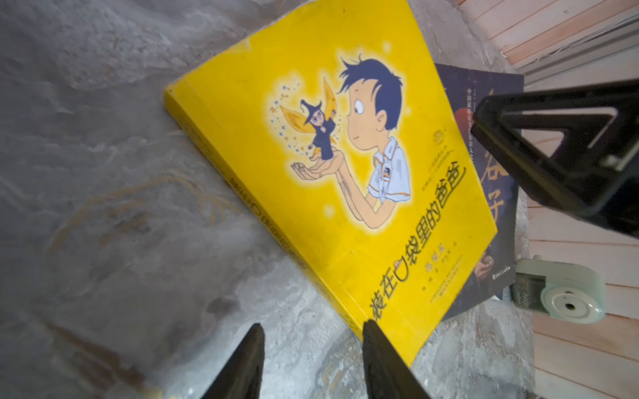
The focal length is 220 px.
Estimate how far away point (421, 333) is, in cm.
16.5
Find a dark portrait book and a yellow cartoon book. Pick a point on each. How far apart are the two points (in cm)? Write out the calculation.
Dark portrait book: at (469, 85), depth ≈ 20.3 cm
Yellow cartoon book: at (316, 112), depth ≈ 11.3 cm
Difference across the image ≈ 15.2 cm
Depth difference = 20.3 - 11.3 = 9.0 cm
Straight-line distance = √(difference across the image² + depth difference²) = √(15.2² + 9.0²) = 17.7 cm
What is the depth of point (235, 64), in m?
0.093
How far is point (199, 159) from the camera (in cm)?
10.0
